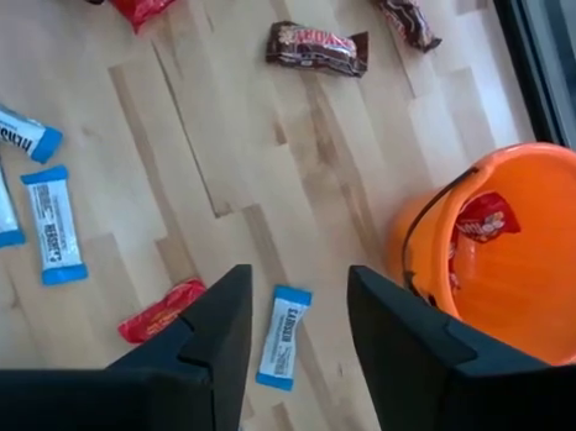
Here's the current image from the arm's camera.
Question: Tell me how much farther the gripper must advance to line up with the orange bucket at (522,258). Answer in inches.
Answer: 9

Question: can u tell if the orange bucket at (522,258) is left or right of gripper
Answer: right

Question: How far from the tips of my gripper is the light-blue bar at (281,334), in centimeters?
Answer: 27

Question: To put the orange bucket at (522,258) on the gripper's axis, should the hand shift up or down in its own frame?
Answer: down

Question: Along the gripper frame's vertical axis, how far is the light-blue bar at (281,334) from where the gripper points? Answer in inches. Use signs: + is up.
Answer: -7

